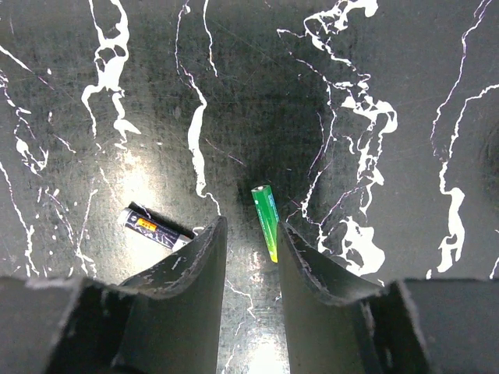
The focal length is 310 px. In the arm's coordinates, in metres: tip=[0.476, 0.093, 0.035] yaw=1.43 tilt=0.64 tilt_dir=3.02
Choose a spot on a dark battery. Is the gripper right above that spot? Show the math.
Dark battery: at (152, 227)
Going straight down, the gripper lands at: (250, 215)
Offset right in the image: about -0.052 m
Offset up in the image: about -0.003 m
Image right, in the arm's axes = (cos(yaw), sin(yaw)) = (cos(1.43), sin(1.43)) = (0.140, 0.990)
Image up, in the arm's axes = (-sin(yaw), cos(yaw)) = (-0.990, 0.140)
Move = offset right * image right + offset up * image up = -0.052 * (0.140, 0.990) + (-0.003) * (-0.990, 0.140) = (-0.004, -0.052) m
Goal = tip + move = (0.476, 0.093) + (-0.004, -0.052) = (0.472, 0.041) m
Distance to move = sqrt((-0.004)^2 + (-0.052)^2) = 0.052 m
Lined up (within 0.02 m)? 0.052 >= 0.02, so no
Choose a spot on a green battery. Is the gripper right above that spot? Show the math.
Green battery: at (265, 212)
Going straight down, the gripper lands at: (250, 215)
Offset right in the image: about 0.008 m
Offset up in the image: about 0.005 m
Image right, in the arm's axes = (cos(yaw), sin(yaw)) = (cos(1.43), sin(1.43)) = (0.140, 0.990)
Image up, in the arm's axes = (-sin(yaw), cos(yaw)) = (-0.990, 0.140)
Move = offset right * image right + offset up * image up = 0.008 * (0.140, 0.990) + 0.005 * (-0.990, 0.140) = (-0.004, 0.009) m
Goal = tip + move = (0.476, 0.093) + (-0.004, 0.009) = (0.472, 0.102) m
Distance to move = sqrt((-0.004)^2 + 0.009^2) = 0.010 m
Lined up (within 0.02 m)? 0.010 < 0.02, so yes
